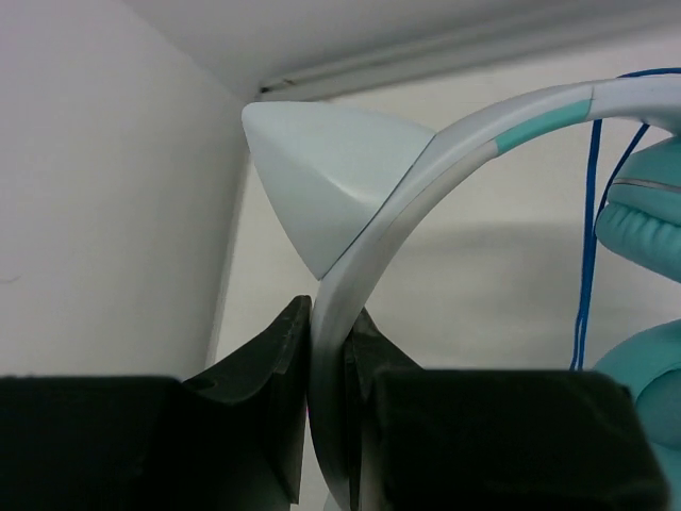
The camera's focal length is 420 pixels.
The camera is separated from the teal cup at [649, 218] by 110 millimeters.
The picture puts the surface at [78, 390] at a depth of 34 millimeters.
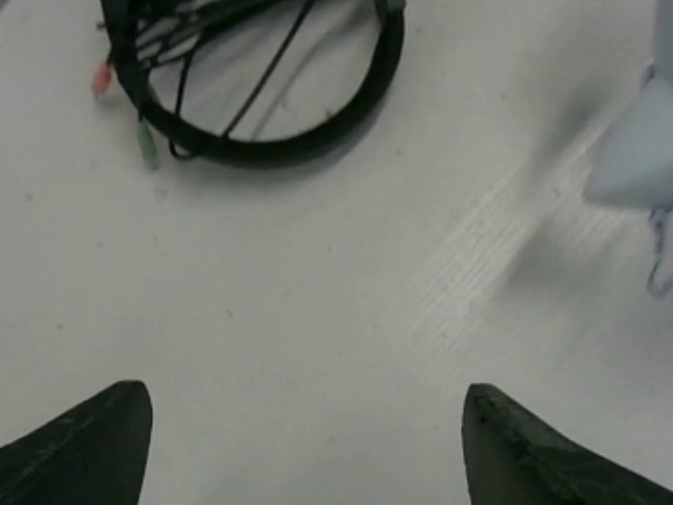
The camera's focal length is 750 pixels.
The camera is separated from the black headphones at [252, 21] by 450 millimeters.
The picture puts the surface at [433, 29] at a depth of 439 millimeters.
